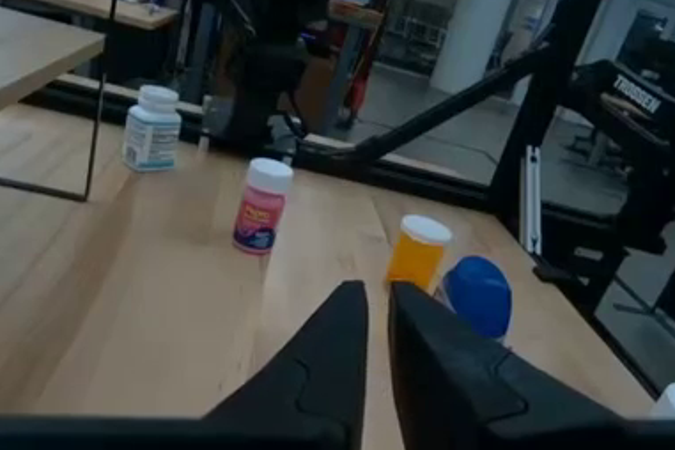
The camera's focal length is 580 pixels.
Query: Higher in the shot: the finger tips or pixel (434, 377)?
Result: the finger tips
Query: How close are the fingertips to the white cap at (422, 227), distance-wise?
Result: 15 in
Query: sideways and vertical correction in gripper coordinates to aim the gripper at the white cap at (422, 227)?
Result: right: 3 in; down: 5 in
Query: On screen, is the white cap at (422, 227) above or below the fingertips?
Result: above
